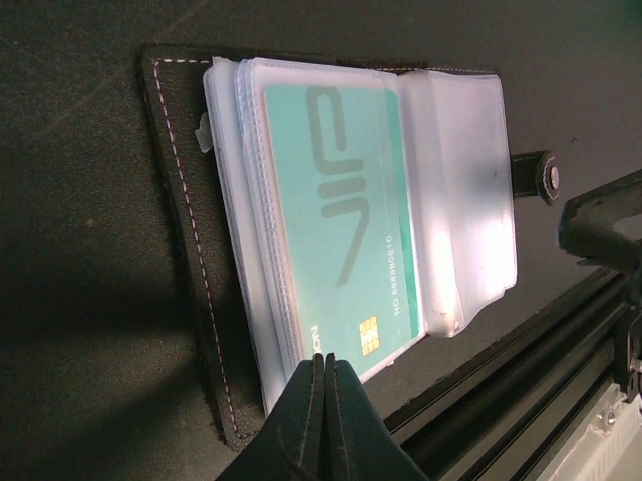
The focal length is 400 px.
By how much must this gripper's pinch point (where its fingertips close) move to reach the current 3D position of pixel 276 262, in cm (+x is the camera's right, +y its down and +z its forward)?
(-1.2, -2.8, 0.2)

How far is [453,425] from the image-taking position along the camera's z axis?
0.637 feet

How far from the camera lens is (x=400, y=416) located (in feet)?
0.58

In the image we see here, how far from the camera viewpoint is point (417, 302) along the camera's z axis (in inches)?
5.51

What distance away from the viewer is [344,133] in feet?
0.36

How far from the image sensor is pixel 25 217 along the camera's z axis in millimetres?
77

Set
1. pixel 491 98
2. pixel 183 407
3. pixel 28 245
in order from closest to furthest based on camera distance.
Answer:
1. pixel 28 245
2. pixel 183 407
3. pixel 491 98

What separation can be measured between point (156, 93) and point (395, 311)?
3.69 inches

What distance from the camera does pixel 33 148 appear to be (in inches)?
3.05

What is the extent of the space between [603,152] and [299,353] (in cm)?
28.0

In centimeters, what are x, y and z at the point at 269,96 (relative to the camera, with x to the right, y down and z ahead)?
(-1.3, -3.5, 9.4)

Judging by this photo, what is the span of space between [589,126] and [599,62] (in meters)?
0.05

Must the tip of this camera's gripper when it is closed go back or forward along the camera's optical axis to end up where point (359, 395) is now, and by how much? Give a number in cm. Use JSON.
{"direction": "back", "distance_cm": 2.4}

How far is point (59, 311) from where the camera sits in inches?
3.21

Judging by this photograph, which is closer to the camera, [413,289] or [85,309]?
[85,309]

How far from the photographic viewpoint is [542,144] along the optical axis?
0.21m

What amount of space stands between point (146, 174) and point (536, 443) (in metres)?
0.25

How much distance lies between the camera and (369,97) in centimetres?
11.8

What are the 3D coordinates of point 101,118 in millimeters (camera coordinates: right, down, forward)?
(-48, -27, 84)

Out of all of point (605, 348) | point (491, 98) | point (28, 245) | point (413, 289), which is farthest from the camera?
point (605, 348)

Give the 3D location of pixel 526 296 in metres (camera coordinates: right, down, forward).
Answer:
(0.110, 0.028, 0.211)

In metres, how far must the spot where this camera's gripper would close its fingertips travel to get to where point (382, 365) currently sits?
0.04

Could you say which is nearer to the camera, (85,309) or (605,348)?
(85,309)

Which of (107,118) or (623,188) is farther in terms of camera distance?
(623,188)

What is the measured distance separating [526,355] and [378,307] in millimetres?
165

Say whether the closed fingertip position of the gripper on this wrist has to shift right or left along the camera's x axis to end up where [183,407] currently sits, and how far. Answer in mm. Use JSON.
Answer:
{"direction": "left", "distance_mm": 36}
